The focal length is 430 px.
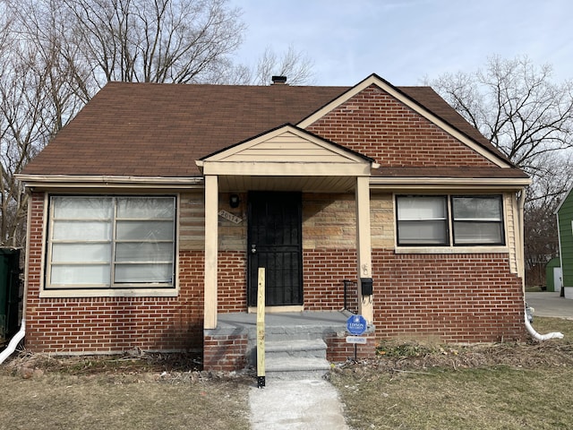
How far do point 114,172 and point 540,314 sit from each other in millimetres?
11215

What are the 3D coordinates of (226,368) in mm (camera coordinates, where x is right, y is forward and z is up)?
(-819, 5965, -2112)

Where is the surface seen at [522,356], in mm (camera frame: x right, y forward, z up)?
(3640, 6691, -2176)

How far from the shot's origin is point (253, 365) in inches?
236

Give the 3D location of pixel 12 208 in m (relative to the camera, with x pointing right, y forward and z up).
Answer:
(-12.21, 19.30, 0.30)

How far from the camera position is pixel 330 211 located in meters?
7.90

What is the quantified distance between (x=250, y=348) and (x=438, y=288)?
3.62 meters

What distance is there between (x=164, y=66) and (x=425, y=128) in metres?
18.6

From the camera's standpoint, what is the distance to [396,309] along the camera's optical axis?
24.9 ft

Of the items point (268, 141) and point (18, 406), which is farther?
point (268, 141)

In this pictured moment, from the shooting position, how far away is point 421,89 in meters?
11.7

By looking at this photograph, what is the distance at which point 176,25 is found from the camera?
23.8 m

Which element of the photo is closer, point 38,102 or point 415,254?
point 415,254

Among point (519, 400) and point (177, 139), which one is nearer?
point (519, 400)

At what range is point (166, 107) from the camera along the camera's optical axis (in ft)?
33.1

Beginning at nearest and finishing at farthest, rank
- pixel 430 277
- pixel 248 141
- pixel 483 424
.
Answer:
pixel 483 424, pixel 248 141, pixel 430 277

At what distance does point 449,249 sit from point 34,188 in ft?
23.6

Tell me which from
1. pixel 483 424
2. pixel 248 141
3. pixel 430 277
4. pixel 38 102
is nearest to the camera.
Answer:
pixel 483 424

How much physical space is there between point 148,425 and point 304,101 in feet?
27.4

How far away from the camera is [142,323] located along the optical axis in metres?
7.21

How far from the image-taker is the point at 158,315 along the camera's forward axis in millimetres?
7258

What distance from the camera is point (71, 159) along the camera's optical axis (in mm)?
7496

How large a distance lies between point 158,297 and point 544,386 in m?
5.74
